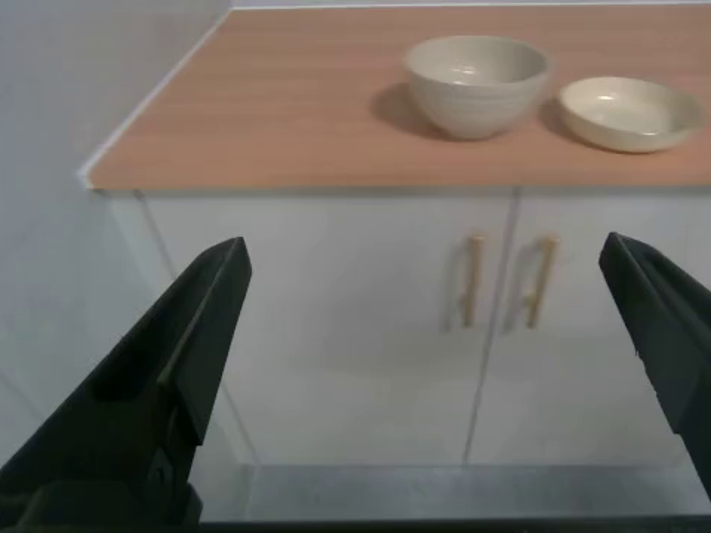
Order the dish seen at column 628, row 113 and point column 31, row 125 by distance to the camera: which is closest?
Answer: point column 31, row 125
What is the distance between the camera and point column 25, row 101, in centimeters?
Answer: 37.8 centimeters
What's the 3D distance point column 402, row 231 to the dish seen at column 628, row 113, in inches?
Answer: 11.3 inches
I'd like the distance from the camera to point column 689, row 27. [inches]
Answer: 29.6 inches
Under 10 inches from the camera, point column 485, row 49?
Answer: no
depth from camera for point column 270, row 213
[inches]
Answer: 18.6 inches
